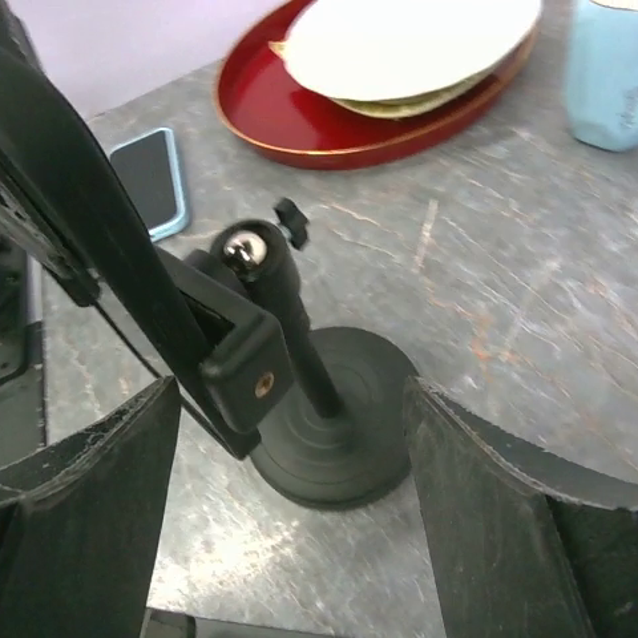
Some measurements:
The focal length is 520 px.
- Would lining up on the phone located at (146,162) mean heading right? Reply YES or NO.
- NO
- Would lining up on the small lip located at (231,126) mean heading right? Reply YES or NO.
- NO
- Would lining up on the pale blue mug located at (637,60) mean heading right? Reply YES or NO.
- YES
- Would lining up on the plate located at (350,49) mean heading right? Reply YES or NO.
- YES
- Tell me whether the jaws would still fall short of the plate located at (350,49) once pushed 20 cm along their axis. Reply YES or NO.
- YES
